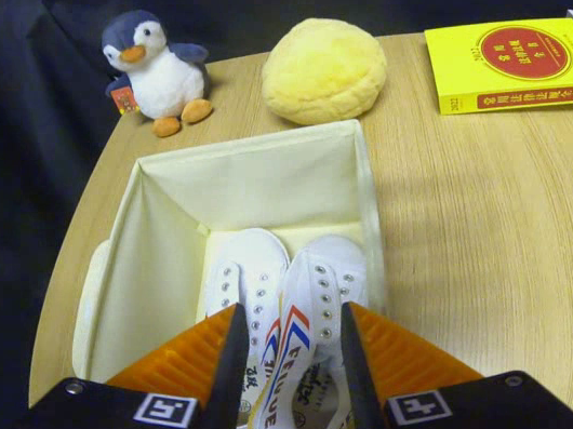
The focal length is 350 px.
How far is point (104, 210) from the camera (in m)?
0.475
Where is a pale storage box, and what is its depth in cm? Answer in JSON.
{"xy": [282, 182], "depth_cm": 29.8}
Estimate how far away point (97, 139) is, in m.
0.901
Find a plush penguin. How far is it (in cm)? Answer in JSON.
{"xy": [157, 63], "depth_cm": 49.0}
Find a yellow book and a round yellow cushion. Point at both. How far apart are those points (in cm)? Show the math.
Yellow book: at (522, 63), depth ≈ 38.5 cm
Round yellow cushion: at (325, 63), depth ≈ 40.0 cm
Difference across the image ≈ 26.9 cm
Depth difference = 40.0 - 38.5 = 1.5 cm
Distance = sqrt(difference across the image^2 + depth difference^2) = sqrt(26.9^2 + 1.5^2) = 26.9 cm
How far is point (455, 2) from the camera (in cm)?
55.9
